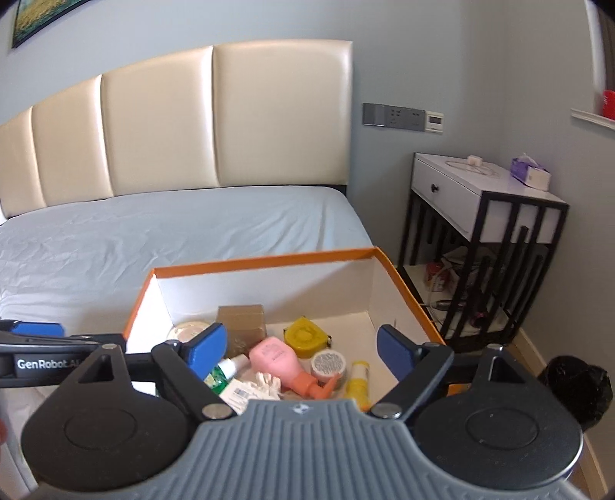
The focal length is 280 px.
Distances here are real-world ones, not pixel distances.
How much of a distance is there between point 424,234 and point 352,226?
62.2cm

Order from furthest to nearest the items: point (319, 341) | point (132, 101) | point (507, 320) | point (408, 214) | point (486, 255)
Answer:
point (408, 214)
point (507, 320)
point (132, 101)
point (486, 255)
point (319, 341)

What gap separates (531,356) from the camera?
77.4 cm

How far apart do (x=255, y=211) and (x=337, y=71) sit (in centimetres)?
53.2

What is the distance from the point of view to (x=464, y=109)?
0.914 meters

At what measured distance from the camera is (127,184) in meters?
0.949

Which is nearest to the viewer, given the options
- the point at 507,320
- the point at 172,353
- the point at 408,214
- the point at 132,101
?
the point at 172,353

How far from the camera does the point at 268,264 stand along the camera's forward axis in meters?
0.351

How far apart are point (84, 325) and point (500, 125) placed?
1.497 metres

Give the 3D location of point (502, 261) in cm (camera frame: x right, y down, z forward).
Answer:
(57.9, 0.7, 69.6)

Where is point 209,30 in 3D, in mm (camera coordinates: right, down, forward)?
(-331, -802, 735)

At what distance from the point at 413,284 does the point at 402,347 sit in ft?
3.641

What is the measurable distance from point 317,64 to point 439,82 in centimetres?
49.1

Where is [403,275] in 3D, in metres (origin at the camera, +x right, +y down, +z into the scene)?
(0.445, 0.076, 1.239)

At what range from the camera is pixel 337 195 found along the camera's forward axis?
0.918 m

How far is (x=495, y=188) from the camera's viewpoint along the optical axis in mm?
624

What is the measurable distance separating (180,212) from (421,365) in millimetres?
841

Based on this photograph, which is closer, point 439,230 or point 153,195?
point 153,195

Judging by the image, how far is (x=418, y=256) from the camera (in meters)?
1.229

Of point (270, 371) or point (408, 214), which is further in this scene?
point (408, 214)

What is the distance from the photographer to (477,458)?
0.034m

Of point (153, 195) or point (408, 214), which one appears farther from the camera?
point (408, 214)

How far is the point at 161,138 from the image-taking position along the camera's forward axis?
874 millimetres
